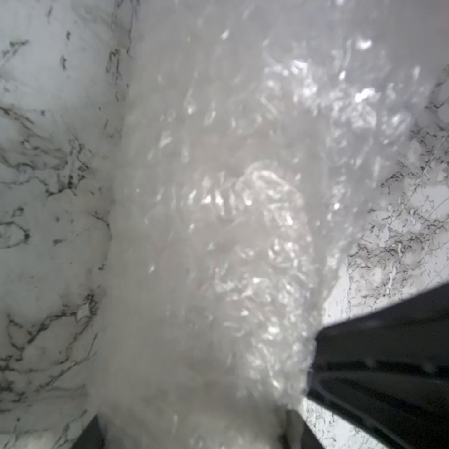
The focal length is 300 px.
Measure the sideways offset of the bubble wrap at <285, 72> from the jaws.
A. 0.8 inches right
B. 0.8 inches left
A

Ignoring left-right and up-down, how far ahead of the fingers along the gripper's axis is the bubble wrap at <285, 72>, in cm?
1.2 centimetres.

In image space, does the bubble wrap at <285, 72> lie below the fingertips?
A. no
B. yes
A

